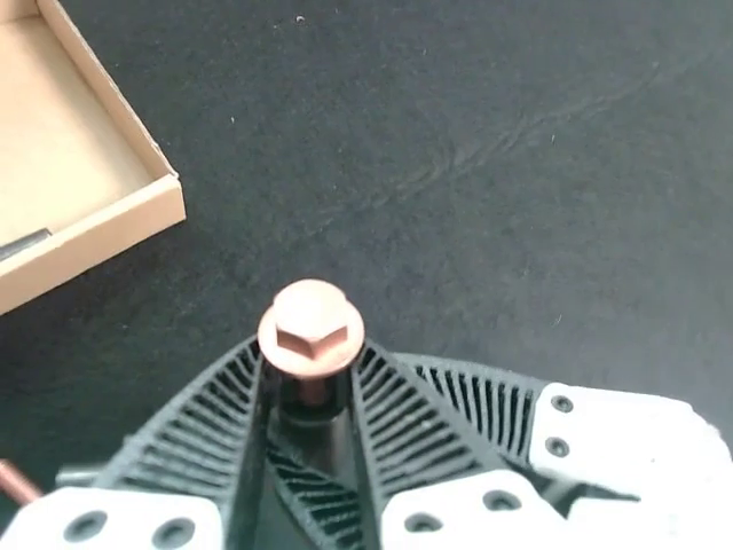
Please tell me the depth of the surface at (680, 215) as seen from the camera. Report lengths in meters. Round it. 0.33m
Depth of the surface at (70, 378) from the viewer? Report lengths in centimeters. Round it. 23cm
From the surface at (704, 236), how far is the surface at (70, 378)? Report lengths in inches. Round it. 15in
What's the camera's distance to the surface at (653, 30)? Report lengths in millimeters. 380mm
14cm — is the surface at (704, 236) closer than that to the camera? no
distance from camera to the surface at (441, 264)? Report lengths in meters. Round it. 0.29m
